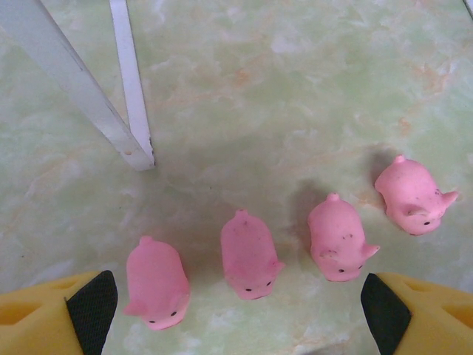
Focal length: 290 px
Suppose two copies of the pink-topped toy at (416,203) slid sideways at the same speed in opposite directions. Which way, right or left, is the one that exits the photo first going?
right
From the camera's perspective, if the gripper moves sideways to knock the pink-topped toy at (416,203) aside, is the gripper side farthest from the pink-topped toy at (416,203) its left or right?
left
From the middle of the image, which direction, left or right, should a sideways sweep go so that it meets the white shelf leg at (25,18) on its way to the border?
left
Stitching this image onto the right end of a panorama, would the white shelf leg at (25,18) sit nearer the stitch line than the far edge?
yes
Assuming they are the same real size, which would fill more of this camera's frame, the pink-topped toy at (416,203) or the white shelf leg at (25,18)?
the white shelf leg
